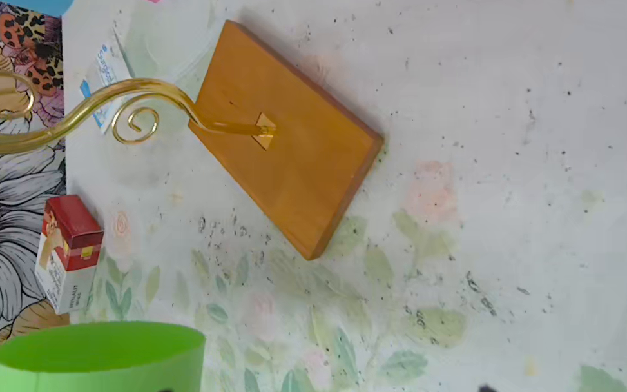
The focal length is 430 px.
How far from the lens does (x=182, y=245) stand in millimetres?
542

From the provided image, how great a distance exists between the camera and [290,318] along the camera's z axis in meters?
0.436

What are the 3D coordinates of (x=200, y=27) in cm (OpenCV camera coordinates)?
(-13.0, -18.1, 49.1)

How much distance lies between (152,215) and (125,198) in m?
0.073

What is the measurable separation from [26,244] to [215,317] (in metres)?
0.416

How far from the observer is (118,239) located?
646mm

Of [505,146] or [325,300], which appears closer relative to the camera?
[505,146]

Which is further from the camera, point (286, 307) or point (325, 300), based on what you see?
point (286, 307)

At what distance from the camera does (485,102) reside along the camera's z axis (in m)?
0.299

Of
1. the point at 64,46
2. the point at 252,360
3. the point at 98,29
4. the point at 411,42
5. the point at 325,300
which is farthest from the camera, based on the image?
the point at 64,46

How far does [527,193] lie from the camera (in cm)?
28.7

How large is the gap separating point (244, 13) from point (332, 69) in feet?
0.437

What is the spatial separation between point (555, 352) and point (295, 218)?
219 millimetres

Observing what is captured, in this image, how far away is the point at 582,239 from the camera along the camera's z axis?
0.885 feet

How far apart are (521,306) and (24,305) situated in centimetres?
75.0

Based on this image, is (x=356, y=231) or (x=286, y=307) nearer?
(x=356, y=231)

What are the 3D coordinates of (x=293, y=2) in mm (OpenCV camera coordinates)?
(-19, -171, 401)

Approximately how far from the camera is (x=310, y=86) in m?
0.371

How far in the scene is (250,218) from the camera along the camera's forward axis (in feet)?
1.512

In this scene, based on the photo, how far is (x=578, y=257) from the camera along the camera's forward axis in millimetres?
272

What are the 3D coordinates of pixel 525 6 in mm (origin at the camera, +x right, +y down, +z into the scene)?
(142, -118, 276)

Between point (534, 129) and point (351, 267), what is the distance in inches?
7.15

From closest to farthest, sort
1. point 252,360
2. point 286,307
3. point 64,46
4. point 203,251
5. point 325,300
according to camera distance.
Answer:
point 325,300, point 286,307, point 252,360, point 203,251, point 64,46
